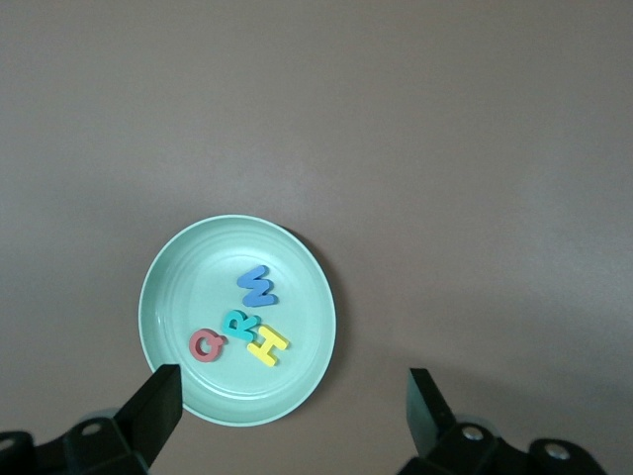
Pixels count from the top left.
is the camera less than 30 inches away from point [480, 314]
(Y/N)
Y
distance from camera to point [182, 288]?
15 inches
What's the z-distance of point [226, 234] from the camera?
15 inches
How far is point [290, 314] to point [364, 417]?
5 inches
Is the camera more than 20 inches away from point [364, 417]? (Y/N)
N
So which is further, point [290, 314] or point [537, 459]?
point [290, 314]
